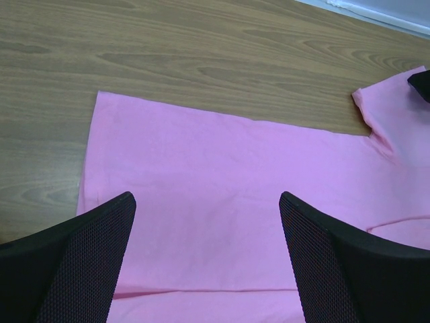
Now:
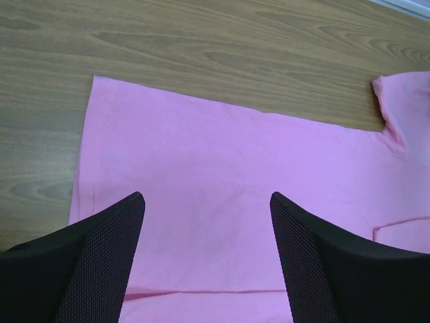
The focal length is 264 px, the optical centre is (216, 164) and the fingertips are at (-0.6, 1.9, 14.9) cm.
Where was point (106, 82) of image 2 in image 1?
[108, 97]
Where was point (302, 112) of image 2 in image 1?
[291, 119]
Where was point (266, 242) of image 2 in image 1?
[262, 242]
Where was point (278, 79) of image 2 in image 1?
[267, 90]
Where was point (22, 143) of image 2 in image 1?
[34, 153]
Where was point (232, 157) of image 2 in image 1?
[226, 162]
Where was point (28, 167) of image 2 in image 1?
[39, 174]
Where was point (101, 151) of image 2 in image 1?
[104, 158]
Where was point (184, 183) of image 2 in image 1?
[181, 187]
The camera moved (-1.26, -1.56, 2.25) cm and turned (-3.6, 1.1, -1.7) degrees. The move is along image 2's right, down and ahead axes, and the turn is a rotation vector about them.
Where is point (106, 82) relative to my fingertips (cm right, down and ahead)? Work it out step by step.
In image 1: (108, 97)
Lens distortion: small
With the camera's turn undone = (108, 97) rotated by (3.6, -1.1, 1.7) degrees = (102, 75)
Parallax in y = 75 - 82 = -7 px, too small to triangulate
Depth by eye ≈ 28.0 cm
Right of the camera ≈ -11.8 cm
Down from the camera ≈ -8.8 cm
Offset = (right, down, depth) - fingertips = (-11.8, -8.8, 28.0) - (-0.6, 1.9, 14.9) = (-11.2, -10.7, 13.1) cm
If I closed now, would that point be between the fingertips? no
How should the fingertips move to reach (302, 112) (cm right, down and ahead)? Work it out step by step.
In image 1: (291, 119)
Lens distortion: small
With the camera's turn undone = (291, 119) rotated by (3.6, -1.1, 1.7) degrees = (288, 104)
Parallax in x = 288 - 302 = -14 px
Pixels from centre = 288 - 216 = 72 px
Depth = (focal length * move right - pixels from centre * move ahead) / parallax = (264 * (-1.26) - 72 * 2.25) / (-14) = (-332.64 - 162) / (-14) = -494.64 / (-14) = 35.3 cm
Right of the camera = (x - centre x) * depth / focal length = (302 - 216) * 35.3 / 264 = 11.5 cm
Down from the camera = (y - centre y) * depth / focal length = (112 - 164) * 35.3 / 264 = -7.0 cm
Offset = (right, down, depth) - fingertips = (11.5, -7.0, 35.3) - (-0.6, 1.9, 14.9) = (12.1, -8.9, 20.4) cm
If I closed now, would that point be between the fingertips? no
